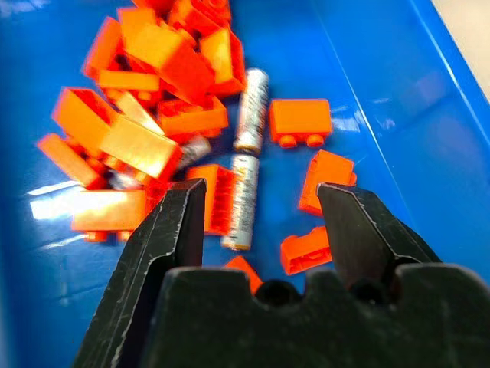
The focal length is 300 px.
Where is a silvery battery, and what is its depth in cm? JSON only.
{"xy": [246, 164], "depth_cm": 15.1}
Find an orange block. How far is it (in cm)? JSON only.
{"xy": [298, 120], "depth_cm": 15.8}
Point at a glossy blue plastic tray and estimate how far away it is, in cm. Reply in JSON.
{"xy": [410, 111], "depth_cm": 14.6}
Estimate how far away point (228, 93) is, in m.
0.164
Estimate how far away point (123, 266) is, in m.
0.063
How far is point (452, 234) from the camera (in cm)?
14.1
